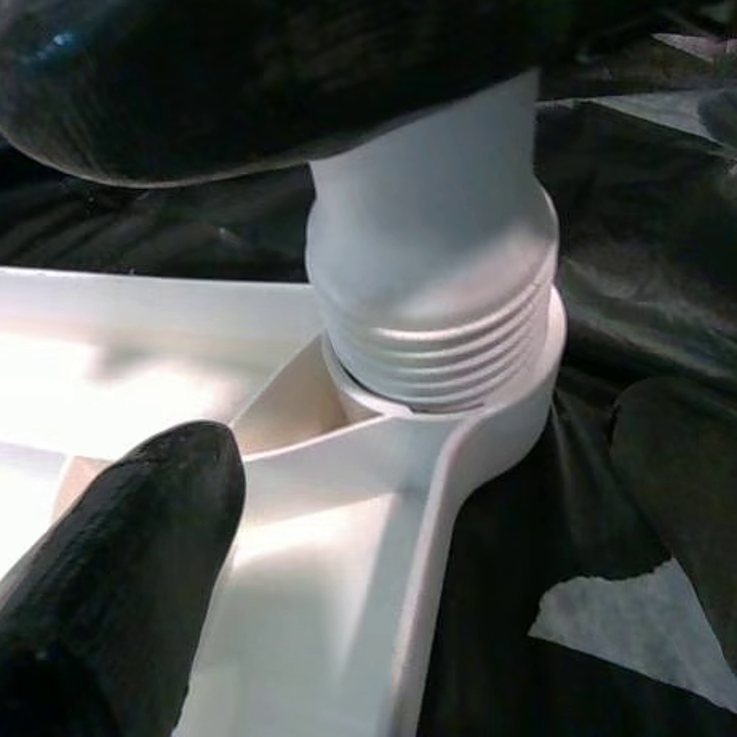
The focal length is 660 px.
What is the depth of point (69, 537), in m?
0.07
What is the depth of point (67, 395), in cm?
19.4
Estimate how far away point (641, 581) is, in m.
0.13
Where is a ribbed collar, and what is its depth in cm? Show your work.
Position in the image: (434, 312)
Endpoints: (308, 269), (558, 232)
Apparent size = √((558 - 308)² + (269 - 232)²) = 253 px
Physical size ≈ 4.4 cm
Depth = focal length × physical size / apparent size = 660 × 4.4 / 253 = 11.5 cm
